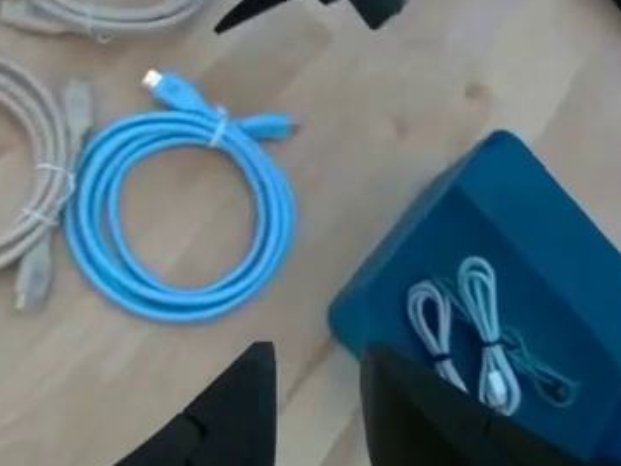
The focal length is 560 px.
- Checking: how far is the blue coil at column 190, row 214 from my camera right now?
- 37.5 cm
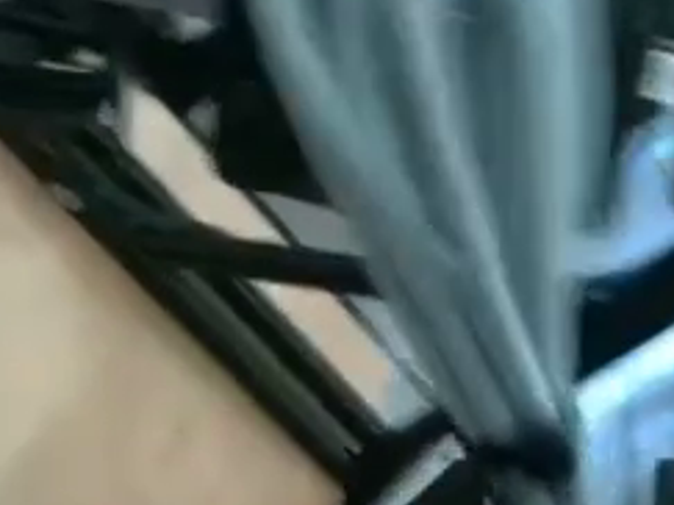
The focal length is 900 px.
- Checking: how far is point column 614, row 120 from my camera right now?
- 17.2 cm
